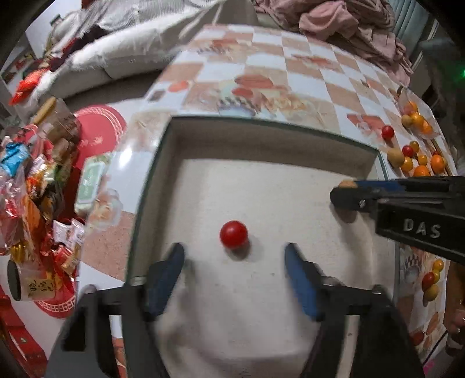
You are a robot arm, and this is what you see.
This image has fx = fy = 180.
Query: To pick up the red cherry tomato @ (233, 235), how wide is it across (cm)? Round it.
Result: 2 cm
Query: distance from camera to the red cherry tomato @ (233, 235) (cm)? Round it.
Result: 12 cm
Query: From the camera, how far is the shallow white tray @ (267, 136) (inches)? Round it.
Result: 6 in
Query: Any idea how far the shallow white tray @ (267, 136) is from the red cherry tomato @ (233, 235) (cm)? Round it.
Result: 9 cm
